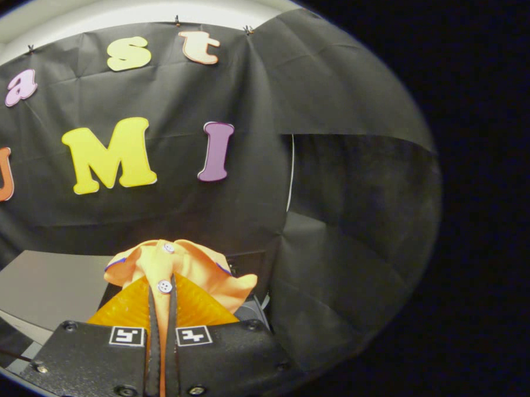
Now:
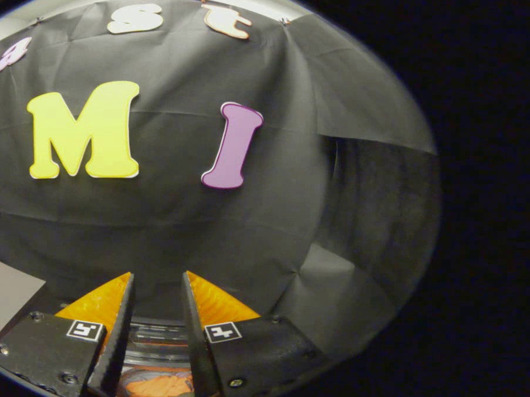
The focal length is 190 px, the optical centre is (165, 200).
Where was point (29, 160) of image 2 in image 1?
[71, 181]
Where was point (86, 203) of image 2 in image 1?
[122, 206]
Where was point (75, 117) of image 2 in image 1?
[106, 147]
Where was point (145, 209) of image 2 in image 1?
[165, 203]
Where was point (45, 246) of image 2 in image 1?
[89, 245]
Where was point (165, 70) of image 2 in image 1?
[162, 104]
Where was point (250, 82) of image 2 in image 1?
[223, 101]
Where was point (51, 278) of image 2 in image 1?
hidden
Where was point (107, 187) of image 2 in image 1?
[135, 193]
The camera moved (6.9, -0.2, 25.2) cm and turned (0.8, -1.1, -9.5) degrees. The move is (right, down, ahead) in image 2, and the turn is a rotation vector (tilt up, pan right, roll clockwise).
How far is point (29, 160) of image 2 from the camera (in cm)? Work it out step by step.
Match in image 1: (71, 181)
Lens distortion: too large to triangulate
Estimated depth ≈ 49.0 cm
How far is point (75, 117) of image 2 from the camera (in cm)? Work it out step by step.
Match in image 1: (106, 147)
Lens distortion: too large to triangulate
Estimated depth ≈ 44.3 cm
